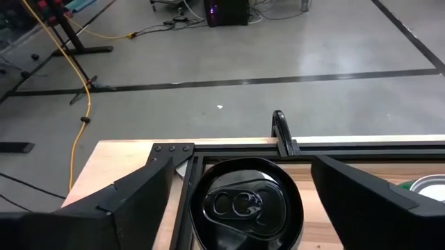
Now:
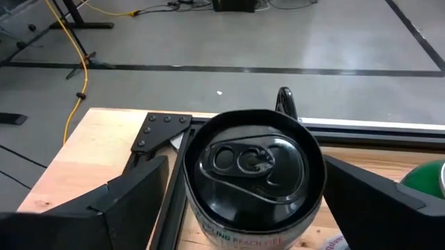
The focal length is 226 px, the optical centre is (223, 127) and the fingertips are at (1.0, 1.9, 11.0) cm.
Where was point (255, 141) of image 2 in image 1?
[246, 186]
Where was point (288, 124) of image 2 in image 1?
[273, 168]
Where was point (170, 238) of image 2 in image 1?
out of view
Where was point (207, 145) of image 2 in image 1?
[208, 190]
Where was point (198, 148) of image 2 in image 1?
[201, 192]
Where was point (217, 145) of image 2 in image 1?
[216, 191]
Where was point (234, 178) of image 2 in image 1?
[230, 221]
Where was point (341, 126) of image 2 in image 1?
[334, 143]
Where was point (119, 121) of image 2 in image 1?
[128, 152]
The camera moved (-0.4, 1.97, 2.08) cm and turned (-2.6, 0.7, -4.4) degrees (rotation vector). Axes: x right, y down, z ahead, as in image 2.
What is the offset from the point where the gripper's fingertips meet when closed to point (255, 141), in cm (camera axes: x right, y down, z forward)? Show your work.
Match in image 1: (246, 186)
Lens distortion: small
Corrected for the turn = (246, 186) rotated by (2.6, -0.7, 4.4) degrees = (239, 177)
Parallax in y = 177 - 141 = 36 px
Pixels from centre = 177 - 127 = 50 px
Depth = (focal length * move down - pixels from centre * move ahead) / parallax = (226 * 1.97 - 50 * 2.08) / 36 = (445.22 - 104) / 36 = 341.22 / 36 = 9.5 cm
Right of the camera = (x - centre x) * depth / focal length = (255 - 223) * 9.5 / 226 = 1.3 cm
Down from the camera = (y - centre y) * depth / focal length = (141 - 127) * 9.5 / 226 = 0.6 cm
From the fingertips = (right, down, depth) - fingertips = (1.3, 0.6, 9.5) - (1.0, 1.9, 11.0) = (0.3, -1.3, -1.5) cm
Would the fingertips close on that exact spot? maybe
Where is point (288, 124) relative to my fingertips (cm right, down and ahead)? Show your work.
Match in image 1: (273, 168)
Lens distortion: small
Corrected for the turn = (273, 168) rotated by (2.6, -0.7, 4.4) degrees = (267, 161)
Parallax in y = 161 - 124 = 37 px
Pixels from centre = 161 - 127 = 34 px
Depth = (focal length * move down - pixels from centre * move ahead) / parallax = (226 * 1.97 - 34 * 2.08) / 37 = (445.22 - 70.72) / 37 = 374.5 / 37 = 10.1 cm
Right of the camera = (x - centre x) * depth / focal length = (288 - 223) * 10.1 / 226 = 2.9 cm
Down from the camera = (y - centre y) * depth / focal length = (124 - 127) * 10.1 / 226 = -0.1 cm
From the fingertips = (right, down, depth) - fingertips = (2.9, -0.1, 10.1) - (1.0, 1.9, 11.0) = (1.9, -2.0, -0.9) cm
Would the fingertips close on that exact spot? no
